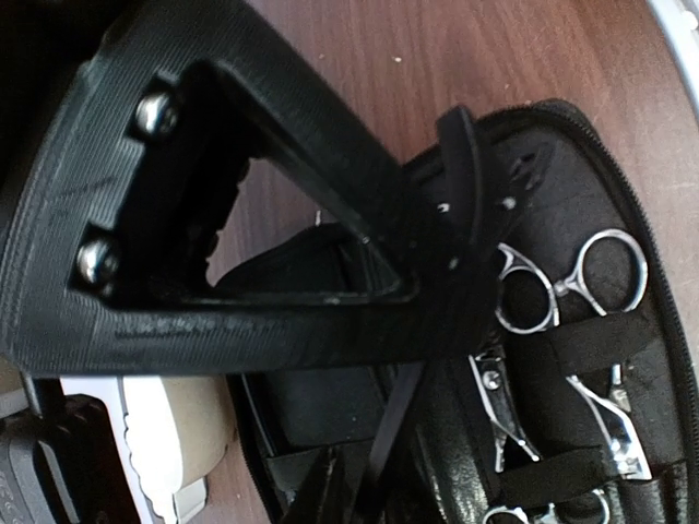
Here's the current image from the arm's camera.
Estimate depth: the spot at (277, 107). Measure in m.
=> Around 0.046 metres
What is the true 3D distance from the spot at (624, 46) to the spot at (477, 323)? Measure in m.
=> Around 0.130 metres
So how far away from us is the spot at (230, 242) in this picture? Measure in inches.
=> Around 9.9 inches
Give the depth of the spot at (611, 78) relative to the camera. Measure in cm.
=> Around 10.3 centimetres
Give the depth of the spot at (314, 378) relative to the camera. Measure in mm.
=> Around 175 millimetres
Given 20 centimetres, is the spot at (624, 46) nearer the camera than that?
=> Yep
